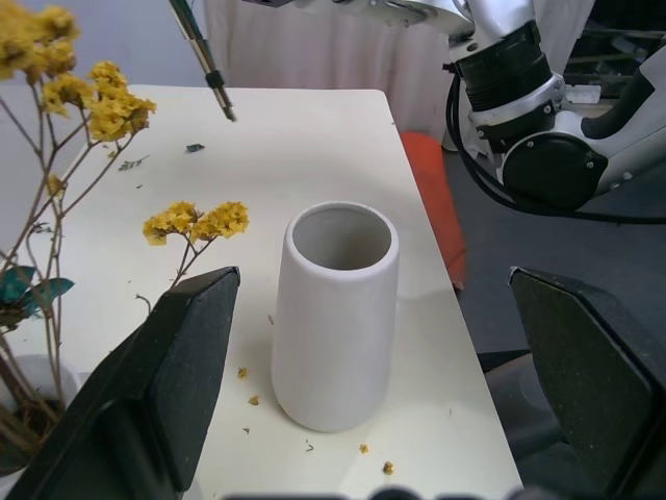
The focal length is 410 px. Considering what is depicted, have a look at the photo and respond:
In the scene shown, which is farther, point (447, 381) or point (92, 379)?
point (447, 381)

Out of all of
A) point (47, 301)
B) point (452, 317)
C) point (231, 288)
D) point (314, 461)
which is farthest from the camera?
point (452, 317)

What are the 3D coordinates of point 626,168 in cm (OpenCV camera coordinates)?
(20.4, -5.8, 28.2)

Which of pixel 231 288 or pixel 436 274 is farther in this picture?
pixel 436 274

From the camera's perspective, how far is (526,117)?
296mm

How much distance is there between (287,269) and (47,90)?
124 mm

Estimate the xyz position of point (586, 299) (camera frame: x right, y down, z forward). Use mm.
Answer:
(47, 9, 76)

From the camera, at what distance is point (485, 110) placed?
1.015ft

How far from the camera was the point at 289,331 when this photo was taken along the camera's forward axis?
232 mm

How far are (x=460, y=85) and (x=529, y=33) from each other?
7.8 centimetres

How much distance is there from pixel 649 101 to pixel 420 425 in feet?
0.857

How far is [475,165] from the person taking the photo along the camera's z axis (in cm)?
34.4

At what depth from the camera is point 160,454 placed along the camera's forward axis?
0.209 feet

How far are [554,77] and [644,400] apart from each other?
29.7cm

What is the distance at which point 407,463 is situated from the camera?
0.263 m

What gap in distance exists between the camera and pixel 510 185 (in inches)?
12.83

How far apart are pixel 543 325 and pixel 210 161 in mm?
478

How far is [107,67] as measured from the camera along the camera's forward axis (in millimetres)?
180

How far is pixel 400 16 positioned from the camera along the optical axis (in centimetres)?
28.8

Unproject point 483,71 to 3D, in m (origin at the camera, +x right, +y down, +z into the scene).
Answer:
(0.107, -0.130, 0.294)

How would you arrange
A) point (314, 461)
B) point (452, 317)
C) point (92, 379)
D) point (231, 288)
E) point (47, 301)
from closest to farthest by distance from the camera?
point (92, 379)
point (231, 288)
point (47, 301)
point (314, 461)
point (452, 317)

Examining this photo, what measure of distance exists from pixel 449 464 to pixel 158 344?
0.255 m

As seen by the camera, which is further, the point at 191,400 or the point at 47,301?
the point at 47,301
